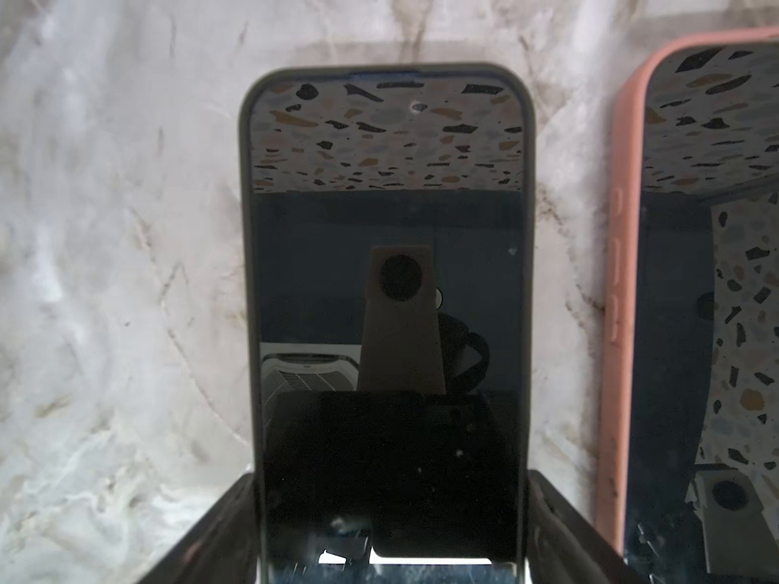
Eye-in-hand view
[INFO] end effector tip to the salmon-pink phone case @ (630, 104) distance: 0.114 metres
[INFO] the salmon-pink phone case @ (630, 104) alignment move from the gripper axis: 0.059 metres right / 0.093 metres up
